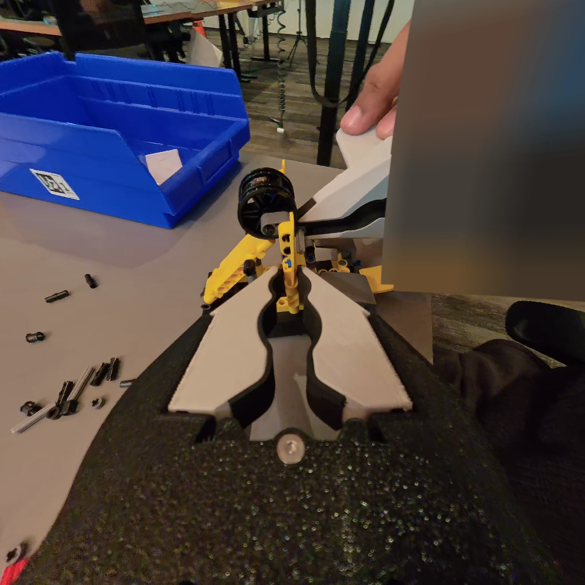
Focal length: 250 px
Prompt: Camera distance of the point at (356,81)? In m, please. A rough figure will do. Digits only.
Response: 1.9

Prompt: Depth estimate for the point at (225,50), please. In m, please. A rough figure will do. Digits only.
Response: 3.0

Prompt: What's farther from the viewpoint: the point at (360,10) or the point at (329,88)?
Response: point at (360,10)

